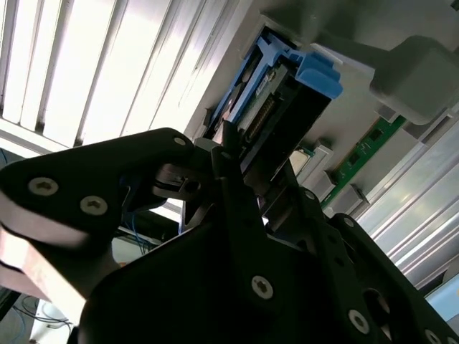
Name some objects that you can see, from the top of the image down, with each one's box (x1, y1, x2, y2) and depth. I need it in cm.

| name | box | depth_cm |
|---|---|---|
| green circuit board | [321, 116, 405, 208] | 25.6 |
| gray plastic part | [311, 171, 335, 202] | 28.6 |
| gray plastic part | [323, 185, 368, 217] | 29.8 |

